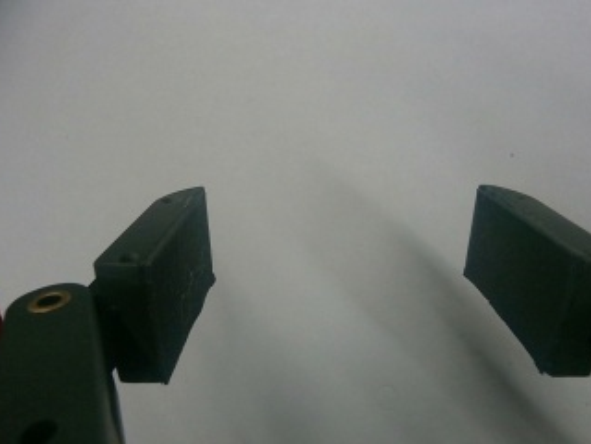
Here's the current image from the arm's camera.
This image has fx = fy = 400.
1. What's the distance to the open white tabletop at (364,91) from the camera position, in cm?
17 centimeters, roughly.
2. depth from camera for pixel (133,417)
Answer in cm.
About 14 centimeters.
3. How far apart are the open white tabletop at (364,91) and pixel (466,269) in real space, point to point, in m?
About 0.09 meters apart.
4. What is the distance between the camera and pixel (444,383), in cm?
Approximately 12 centimeters.
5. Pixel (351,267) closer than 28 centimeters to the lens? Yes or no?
Yes.
